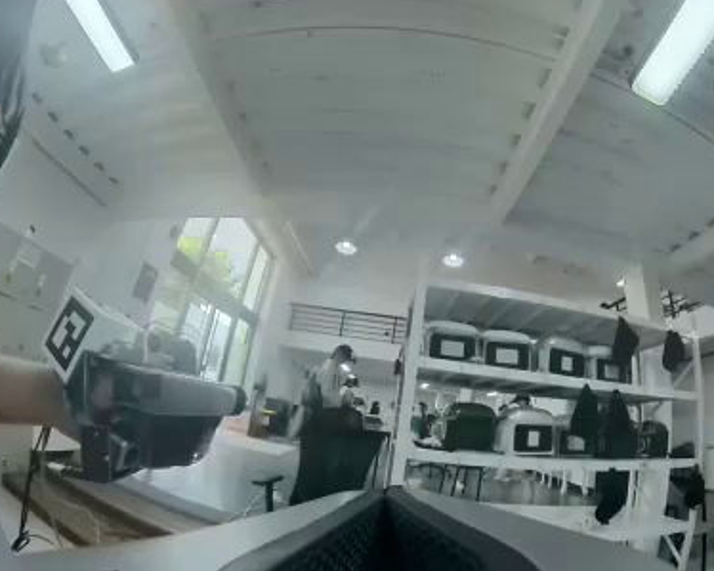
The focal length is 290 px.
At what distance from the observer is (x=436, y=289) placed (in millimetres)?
1453

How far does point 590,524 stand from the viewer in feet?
2.774

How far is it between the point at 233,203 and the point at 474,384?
2.429 m

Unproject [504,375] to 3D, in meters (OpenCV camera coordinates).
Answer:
(0.686, 0.401, 1.183)

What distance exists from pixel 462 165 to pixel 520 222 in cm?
65.1

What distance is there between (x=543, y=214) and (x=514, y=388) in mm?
1443

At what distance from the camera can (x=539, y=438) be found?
112.2cm

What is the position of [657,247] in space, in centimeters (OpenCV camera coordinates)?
(264.9, -50.3, 183.8)

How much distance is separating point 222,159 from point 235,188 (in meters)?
0.296

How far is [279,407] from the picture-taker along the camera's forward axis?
5.008 m

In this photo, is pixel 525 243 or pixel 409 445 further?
pixel 525 243

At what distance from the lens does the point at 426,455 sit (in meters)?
1.057

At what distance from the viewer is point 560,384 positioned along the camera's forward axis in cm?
112.5

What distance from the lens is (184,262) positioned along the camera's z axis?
4057mm

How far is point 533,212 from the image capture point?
2109 millimetres

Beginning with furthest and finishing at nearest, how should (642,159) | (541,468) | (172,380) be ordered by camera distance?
(642,159) → (541,468) → (172,380)

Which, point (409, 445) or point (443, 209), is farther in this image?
point (443, 209)

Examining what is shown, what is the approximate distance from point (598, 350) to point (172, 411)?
6.083 feet

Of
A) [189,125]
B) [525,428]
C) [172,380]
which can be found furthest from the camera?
[189,125]

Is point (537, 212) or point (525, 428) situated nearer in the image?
point (525, 428)

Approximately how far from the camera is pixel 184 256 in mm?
4071

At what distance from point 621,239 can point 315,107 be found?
2619 mm

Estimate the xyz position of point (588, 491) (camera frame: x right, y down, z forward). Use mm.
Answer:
(2943, 2523, 2350)
